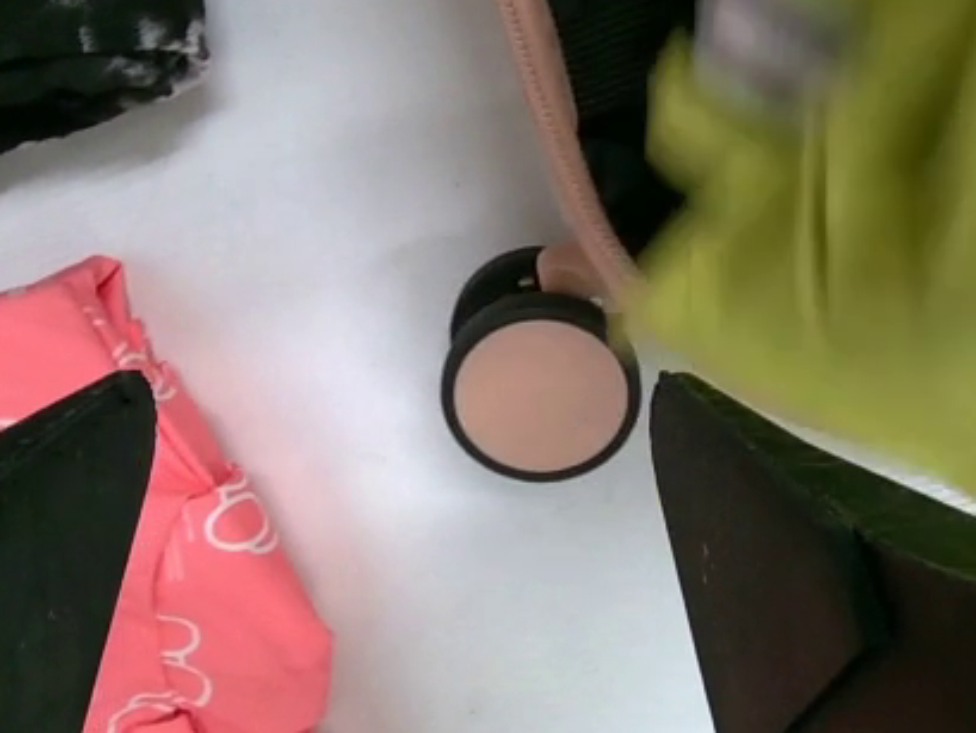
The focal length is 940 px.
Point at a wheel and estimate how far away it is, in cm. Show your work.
Position in the image: (540, 395)
Opposite edges: (454, 335), (627, 437)
Apparent size = sqrt((627 - 454)^2 + (437 - 335)^2) = 201 px
True size ≈ 5.4 cm
Distance from the camera = focal length * true size / apparent size = 940 * 5.4 / 201 = 25.3 cm
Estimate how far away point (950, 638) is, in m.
0.062
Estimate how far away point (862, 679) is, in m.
0.076
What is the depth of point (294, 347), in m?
0.317
